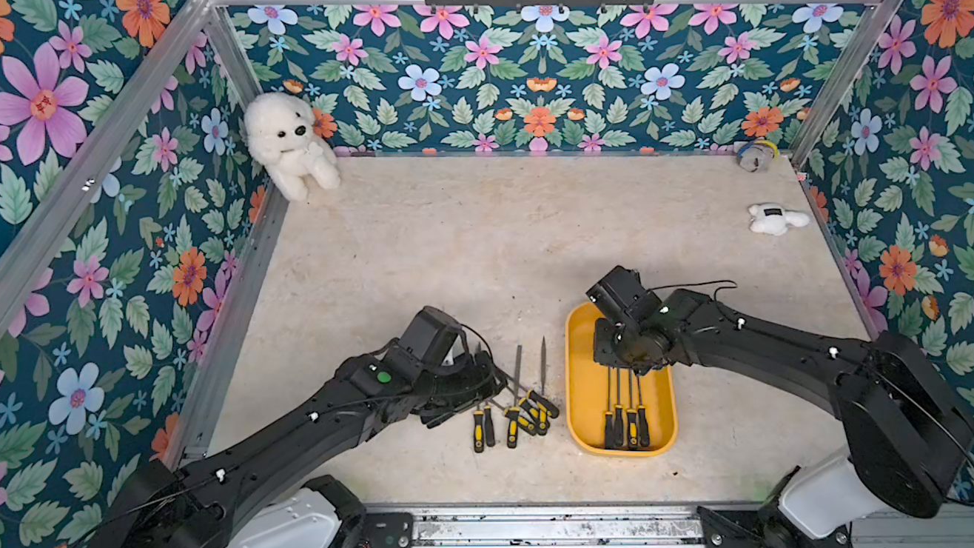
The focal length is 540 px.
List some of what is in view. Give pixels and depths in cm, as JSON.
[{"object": "white plush bear", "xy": [294, 157], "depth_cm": 108.8}]
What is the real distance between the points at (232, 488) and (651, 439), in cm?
60.4
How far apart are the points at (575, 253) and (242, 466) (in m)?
0.721
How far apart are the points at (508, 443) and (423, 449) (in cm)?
13.2
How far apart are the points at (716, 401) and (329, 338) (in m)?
0.669
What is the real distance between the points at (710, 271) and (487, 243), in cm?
43.5
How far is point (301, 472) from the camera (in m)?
0.510
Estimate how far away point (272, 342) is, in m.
0.948
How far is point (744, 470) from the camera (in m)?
0.816
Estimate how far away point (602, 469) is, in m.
0.820
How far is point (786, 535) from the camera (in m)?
0.649
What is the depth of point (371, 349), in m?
0.941
